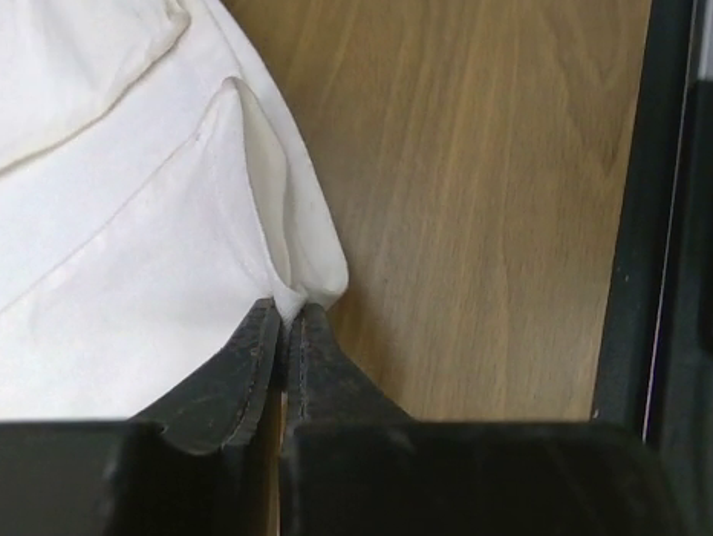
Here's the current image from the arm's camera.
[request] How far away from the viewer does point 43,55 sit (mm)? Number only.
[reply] 269
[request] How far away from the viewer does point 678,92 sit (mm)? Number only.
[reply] 246
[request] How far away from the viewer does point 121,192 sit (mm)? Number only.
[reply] 247
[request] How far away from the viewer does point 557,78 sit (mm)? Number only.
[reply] 252
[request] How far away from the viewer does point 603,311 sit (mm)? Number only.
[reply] 224
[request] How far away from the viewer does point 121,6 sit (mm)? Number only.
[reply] 254
